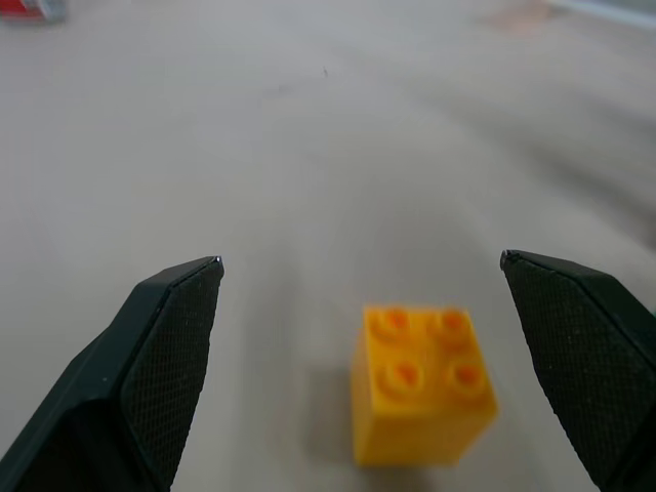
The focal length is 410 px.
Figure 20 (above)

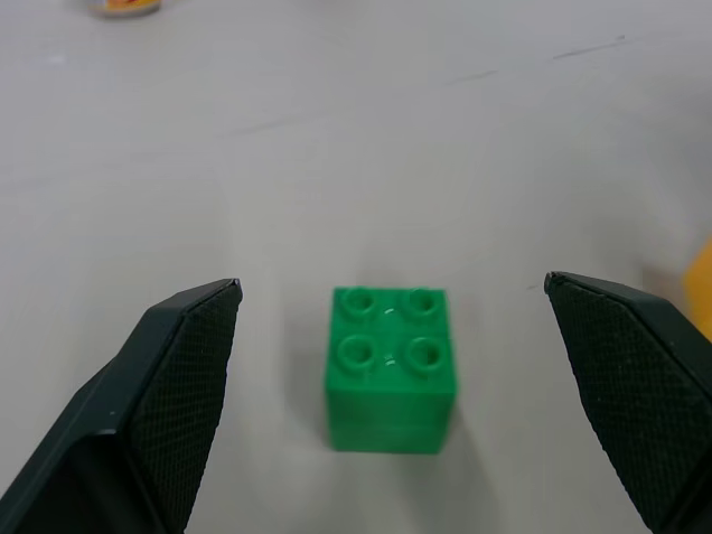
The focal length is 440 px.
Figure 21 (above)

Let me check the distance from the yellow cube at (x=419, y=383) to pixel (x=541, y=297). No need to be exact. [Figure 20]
Around 4cm, point to point.

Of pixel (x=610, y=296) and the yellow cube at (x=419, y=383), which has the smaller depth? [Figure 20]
Should be pixel (x=610, y=296).

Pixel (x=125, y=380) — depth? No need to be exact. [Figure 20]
The camera is 6cm from pixel (x=125, y=380).

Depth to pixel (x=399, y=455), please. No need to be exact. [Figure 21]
Roughly 13cm from the viewpoint.

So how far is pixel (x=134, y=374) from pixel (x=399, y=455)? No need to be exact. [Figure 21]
About 9cm, straight-line.

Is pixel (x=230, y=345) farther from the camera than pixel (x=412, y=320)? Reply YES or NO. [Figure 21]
NO

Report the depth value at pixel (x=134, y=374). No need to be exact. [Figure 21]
That's 6cm.

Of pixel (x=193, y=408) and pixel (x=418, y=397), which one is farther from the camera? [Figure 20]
The farther one is pixel (x=418, y=397).

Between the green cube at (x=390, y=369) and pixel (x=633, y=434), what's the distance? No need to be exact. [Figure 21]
They're about 5cm apart.

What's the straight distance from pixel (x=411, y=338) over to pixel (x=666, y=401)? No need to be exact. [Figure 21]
They're about 6cm apart.

